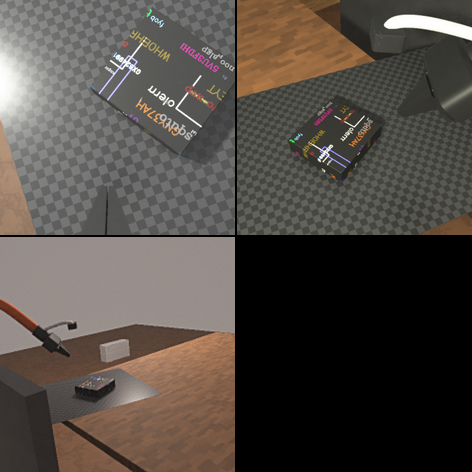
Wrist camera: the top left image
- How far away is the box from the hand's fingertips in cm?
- 15.7 centimetres
